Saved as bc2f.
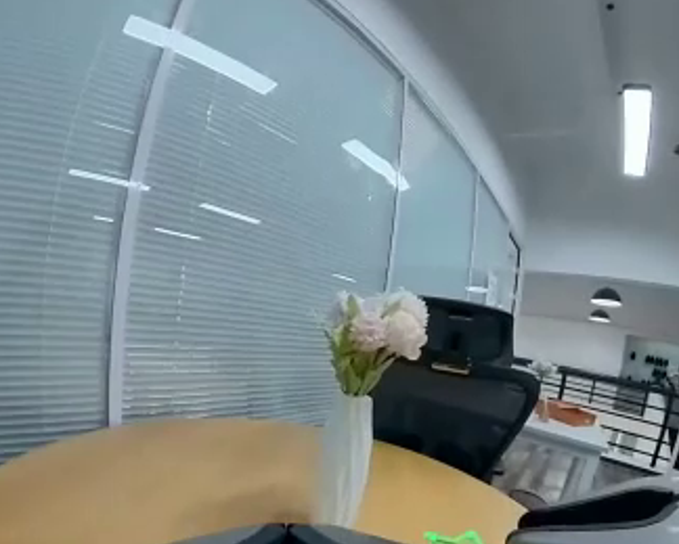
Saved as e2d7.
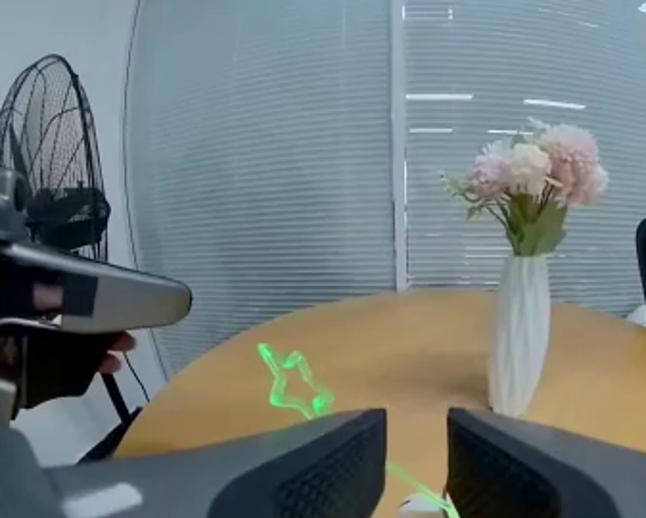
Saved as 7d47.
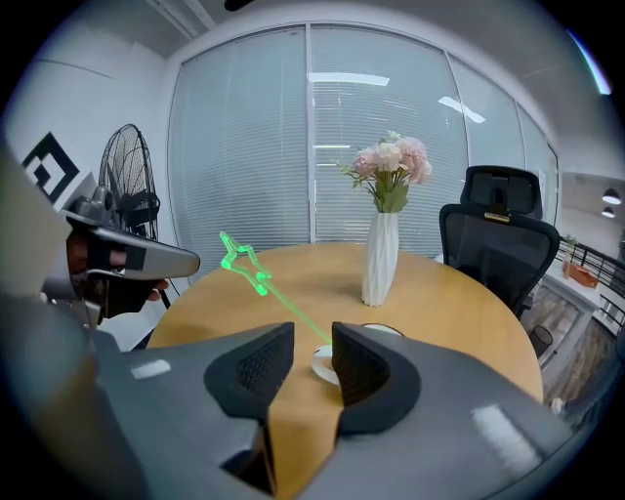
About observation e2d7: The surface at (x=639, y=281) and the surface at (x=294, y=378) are 1151 millimetres apart.
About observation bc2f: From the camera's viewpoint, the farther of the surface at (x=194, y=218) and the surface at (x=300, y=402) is the surface at (x=300, y=402).
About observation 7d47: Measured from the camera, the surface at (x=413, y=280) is 421 millimetres away.
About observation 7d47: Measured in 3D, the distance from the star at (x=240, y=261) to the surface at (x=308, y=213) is 461 millimetres.
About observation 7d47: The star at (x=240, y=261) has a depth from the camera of 603 millimetres.
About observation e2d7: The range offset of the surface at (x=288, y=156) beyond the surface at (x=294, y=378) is 463 millimetres.
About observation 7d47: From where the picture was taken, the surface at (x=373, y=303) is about 315 millimetres away.
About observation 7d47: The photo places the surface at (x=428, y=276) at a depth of 436 millimetres.
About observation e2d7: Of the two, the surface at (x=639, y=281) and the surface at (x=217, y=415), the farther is the surface at (x=639, y=281).
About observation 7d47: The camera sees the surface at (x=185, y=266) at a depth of 132 millimetres.
